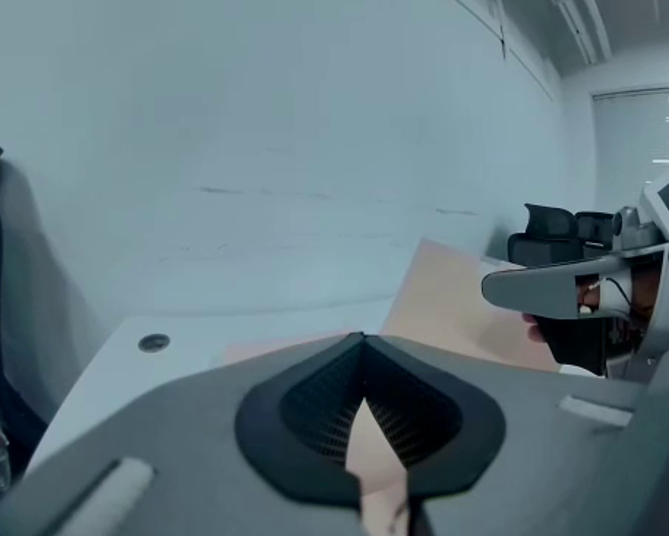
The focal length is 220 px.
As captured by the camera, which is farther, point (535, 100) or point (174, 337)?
point (535, 100)

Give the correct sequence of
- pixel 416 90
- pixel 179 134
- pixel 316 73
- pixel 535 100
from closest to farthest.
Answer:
1. pixel 179 134
2. pixel 316 73
3. pixel 416 90
4. pixel 535 100

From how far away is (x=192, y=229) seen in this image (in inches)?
18.44

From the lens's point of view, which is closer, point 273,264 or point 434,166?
point 273,264

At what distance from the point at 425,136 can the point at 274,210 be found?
0.55 metres

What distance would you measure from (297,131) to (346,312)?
523mm

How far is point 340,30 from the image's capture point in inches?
16.64

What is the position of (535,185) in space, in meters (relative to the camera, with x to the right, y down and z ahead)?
(1.273, -0.485, 0.998)

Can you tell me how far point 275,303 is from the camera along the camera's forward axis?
0.58 m

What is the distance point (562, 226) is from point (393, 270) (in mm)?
864

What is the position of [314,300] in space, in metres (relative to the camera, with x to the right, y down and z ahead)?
(-0.057, 0.092, 0.623)

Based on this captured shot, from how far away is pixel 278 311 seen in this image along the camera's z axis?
1.942ft

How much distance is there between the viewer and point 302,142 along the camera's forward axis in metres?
0.50

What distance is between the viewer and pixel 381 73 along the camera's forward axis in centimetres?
50.6

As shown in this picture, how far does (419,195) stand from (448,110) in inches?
14.90

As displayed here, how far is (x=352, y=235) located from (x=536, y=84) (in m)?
1.84

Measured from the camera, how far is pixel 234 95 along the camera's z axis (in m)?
0.41

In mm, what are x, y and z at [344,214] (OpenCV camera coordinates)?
(27, -146, 592)

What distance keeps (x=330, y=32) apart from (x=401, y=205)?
0.58m

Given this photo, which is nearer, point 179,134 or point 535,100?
point 179,134

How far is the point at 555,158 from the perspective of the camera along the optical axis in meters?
1.10

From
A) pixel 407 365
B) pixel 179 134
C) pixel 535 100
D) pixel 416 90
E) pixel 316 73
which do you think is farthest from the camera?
pixel 535 100

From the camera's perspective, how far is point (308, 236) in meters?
0.57
